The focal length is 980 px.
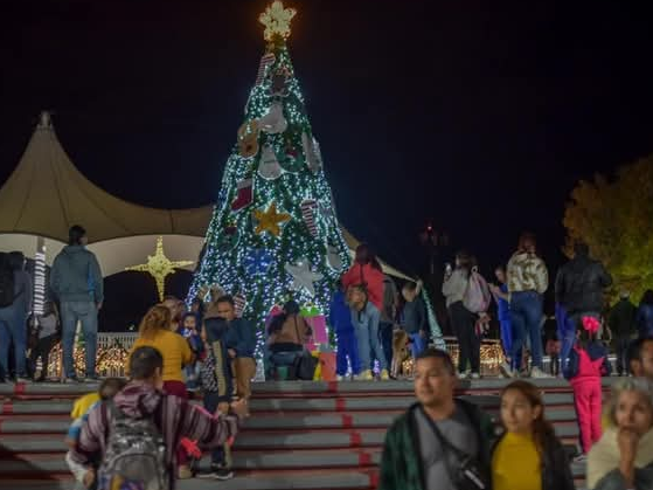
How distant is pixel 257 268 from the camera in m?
17.7

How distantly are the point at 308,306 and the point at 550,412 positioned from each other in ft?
23.0

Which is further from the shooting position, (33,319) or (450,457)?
(33,319)

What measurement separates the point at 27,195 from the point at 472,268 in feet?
55.9

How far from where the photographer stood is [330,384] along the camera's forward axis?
11.4 metres

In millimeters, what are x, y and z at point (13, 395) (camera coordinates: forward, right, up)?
(10789, -3435, -1654)

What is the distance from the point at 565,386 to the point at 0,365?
6.84 meters

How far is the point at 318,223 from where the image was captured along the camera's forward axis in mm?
18051

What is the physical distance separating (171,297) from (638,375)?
25.5ft

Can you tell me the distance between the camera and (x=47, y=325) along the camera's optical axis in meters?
13.7

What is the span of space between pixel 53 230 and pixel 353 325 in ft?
46.8

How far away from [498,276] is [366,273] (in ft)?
7.90

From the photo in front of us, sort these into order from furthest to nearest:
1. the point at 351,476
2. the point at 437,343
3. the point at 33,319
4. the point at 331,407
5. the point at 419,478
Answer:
1. the point at 437,343
2. the point at 33,319
3. the point at 331,407
4. the point at 351,476
5. the point at 419,478

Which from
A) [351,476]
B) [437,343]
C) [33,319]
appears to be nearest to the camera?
[351,476]

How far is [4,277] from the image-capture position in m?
11.4

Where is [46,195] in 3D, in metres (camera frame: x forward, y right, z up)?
(26.56, -7.58, 1.33)

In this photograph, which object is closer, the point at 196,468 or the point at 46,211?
the point at 196,468

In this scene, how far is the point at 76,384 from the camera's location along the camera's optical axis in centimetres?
1120

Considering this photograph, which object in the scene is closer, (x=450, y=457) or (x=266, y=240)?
(x=450, y=457)

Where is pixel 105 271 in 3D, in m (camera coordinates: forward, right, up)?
(28.90, -6.50, -0.79)

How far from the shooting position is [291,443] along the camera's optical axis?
988 centimetres

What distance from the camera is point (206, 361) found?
9493 mm

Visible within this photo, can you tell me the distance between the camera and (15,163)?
104 ft
